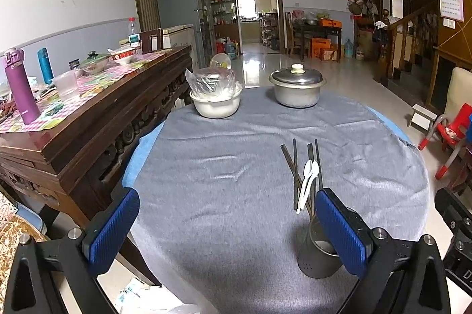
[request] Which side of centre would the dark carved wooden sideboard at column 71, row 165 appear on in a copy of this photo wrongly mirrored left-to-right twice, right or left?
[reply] left
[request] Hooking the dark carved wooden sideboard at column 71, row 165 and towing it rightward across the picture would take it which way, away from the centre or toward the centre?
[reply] toward the centre
